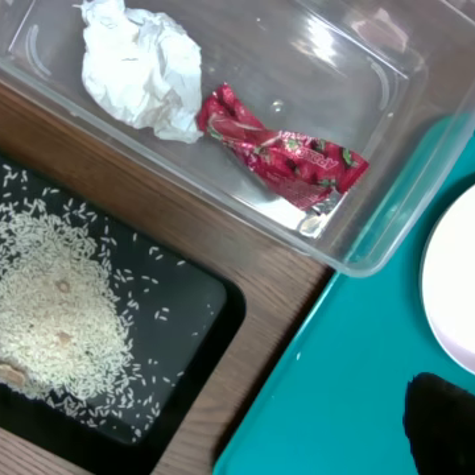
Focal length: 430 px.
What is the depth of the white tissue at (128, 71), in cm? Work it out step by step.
Real size ≈ 8.4 cm
Edges: (82, 72), (199, 70)
Size in pixels = √((199 - 82)² + (72 - 70)²) = 117 px
Distance = focal length × real size / size in pixels = 430 × 8.4 / 117 = 30.9 cm
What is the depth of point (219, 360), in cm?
37.1
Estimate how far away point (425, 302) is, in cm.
35.7
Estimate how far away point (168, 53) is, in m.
0.307
